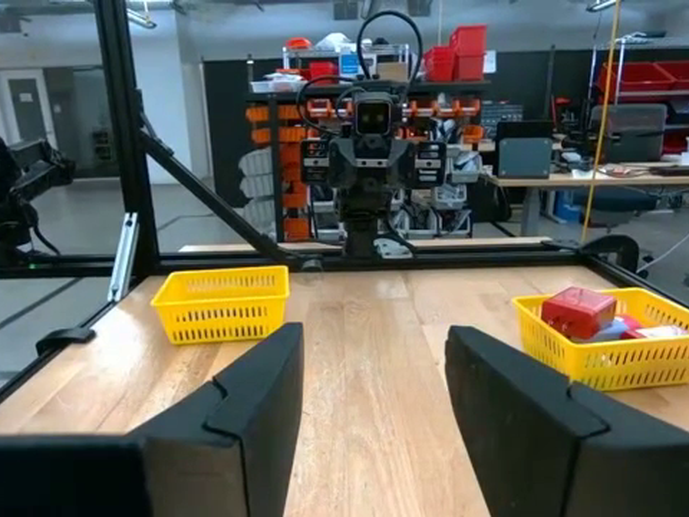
Prompt: Who's closer to the camera, the surface at 284,461 or the surface at 335,352?
Response: The surface at 284,461.

Prompt: Not the pixel distance, the real one: how far is the red block near 580,312 from the surface at 95,382?
Response: Around 47 cm.

Prompt: What is the depth value of the red block near 580,312?
Response: Around 42 cm.

Prompt: How far is the surface at 137,323 from me, looking through this camera?
Response: Around 58 cm.

Prompt: I'd like the distance from the camera to the surface at 471,148.
Response: Around 230 cm.

Prompt: Which is the closer of the two, the surface at 181,171 or the surface at 95,382?
Response: The surface at 95,382.

Prompt: What's the range from the camera to the surface at 161,40?
Response: Around 447 cm.

Prompt: Quick check: how far is the surface at 335,352 from the surface at 137,323?
Response: Around 27 cm.

